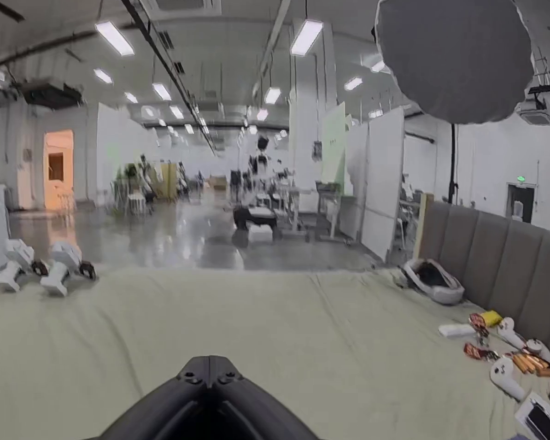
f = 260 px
[request] Give me the direct distance from pixel (x=383, y=296) to pixel (x=337, y=55).
[a] 22.7ft [b] 57.1ft [c] 14.3ft [d] 36.0ft
[reply] [a]
[request] is pixel (x=383, y=296) nearer to camera compared to pixel (x=337, y=55)
[a] No [b] Yes
[reply] [b]
[request] Find the distance between pixel (x=203, y=271) and the camera.
[a] 9.2ft [b] 3.3ft [c] 6.5ft [d] 4.6ft
[reply] [b]
[request] Pick the farther one: pixel (x=340, y=188) or pixel (x=232, y=33).
[a] pixel (x=340, y=188) [b] pixel (x=232, y=33)
[reply] [b]
